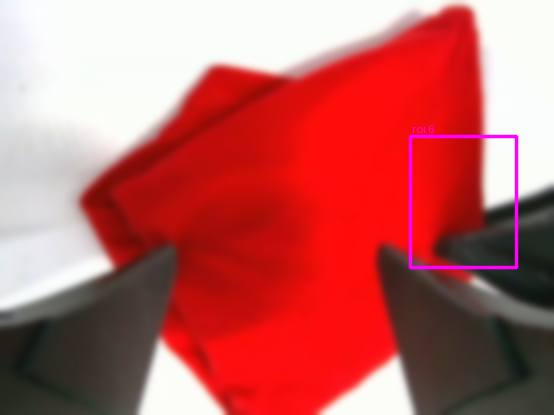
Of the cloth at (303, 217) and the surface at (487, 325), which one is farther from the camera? the cloth at (303, 217)
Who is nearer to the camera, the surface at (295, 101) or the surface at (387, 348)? the surface at (295, 101)
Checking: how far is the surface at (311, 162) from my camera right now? 177 mm
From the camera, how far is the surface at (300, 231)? 184 mm
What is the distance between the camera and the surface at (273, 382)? 200 mm
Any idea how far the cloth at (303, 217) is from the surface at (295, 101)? 60 mm
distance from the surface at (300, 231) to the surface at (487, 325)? 118 mm
